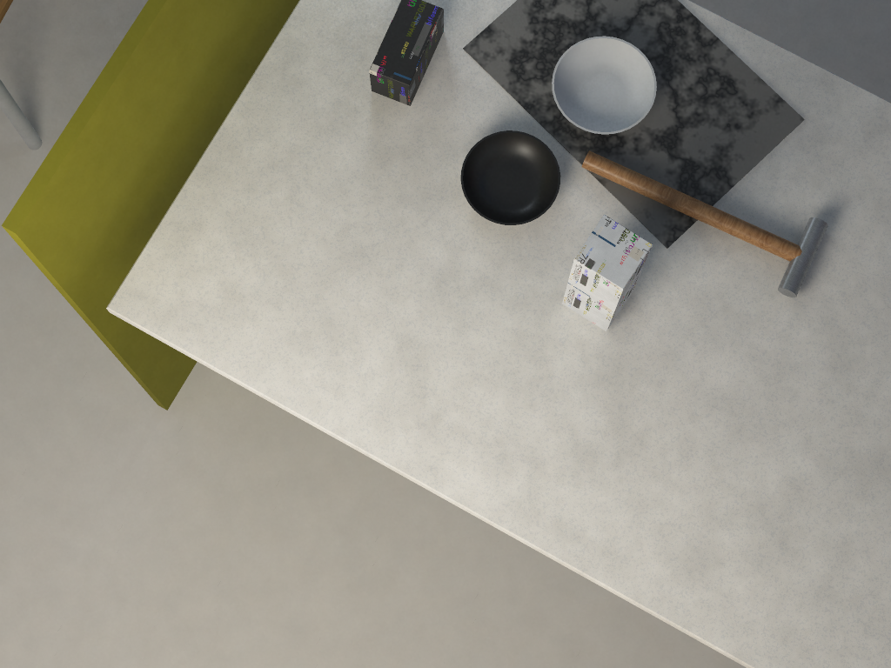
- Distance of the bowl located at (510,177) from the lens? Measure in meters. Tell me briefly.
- Along the camera's viewing axis, the bowl located at (510,177) is 2.3 m out.
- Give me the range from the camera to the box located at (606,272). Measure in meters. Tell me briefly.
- The box located at (606,272) has a depth from the camera of 2.0 m.
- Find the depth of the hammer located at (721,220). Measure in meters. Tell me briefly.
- From the viewpoint of this photo, the hammer located at (721,220) is 2.3 m away.
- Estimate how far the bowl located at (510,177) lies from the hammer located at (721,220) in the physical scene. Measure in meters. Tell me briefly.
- From the hammer located at (721,220) to the bowl located at (510,177) it is 0.3 m.
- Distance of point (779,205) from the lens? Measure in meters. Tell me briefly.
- The distance between the lens and point (779,205) is 2.3 m.
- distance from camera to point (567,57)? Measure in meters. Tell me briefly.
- From where the picture was taken, point (567,57) is about 2.3 m away.
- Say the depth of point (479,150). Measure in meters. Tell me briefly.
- From the lens, point (479,150) is about 2.3 m away.
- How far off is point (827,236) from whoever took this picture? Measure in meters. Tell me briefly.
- The z-distance from the camera to point (827,236) is 2.3 m.
